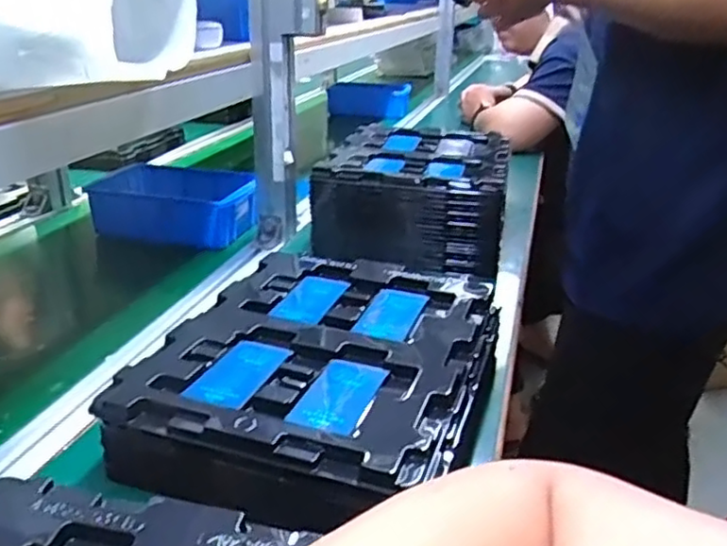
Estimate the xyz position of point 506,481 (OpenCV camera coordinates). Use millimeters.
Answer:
(57, 83, 264)

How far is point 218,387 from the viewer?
0.446m

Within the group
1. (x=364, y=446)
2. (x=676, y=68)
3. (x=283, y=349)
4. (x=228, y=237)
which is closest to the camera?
(x=364, y=446)

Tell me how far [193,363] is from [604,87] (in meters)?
0.503

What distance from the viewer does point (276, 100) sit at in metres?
0.775

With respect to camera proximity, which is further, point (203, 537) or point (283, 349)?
point (283, 349)

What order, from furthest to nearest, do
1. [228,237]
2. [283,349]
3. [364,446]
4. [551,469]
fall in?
1. [228,237]
2. [283,349]
3. [364,446]
4. [551,469]

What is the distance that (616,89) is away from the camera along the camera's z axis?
675 mm

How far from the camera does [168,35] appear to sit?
0.587 metres

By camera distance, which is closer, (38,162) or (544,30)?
(38,162)

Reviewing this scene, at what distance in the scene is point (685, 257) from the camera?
73.5 cm

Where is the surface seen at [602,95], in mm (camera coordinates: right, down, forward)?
(254, -188, 699)

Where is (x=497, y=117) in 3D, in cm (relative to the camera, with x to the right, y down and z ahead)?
(27.1, -31.6, 134.0)

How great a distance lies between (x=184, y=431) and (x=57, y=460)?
0.426 feet

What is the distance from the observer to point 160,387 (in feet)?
1.436

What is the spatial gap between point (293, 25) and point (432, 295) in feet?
1.180

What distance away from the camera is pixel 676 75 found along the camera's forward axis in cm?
61.2

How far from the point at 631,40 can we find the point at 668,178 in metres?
0.155

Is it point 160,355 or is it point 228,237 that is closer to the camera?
point 160,355

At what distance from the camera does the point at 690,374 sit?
0.885 meters

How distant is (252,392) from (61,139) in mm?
280

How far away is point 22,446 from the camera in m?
0.469

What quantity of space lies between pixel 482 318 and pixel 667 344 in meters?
0.444
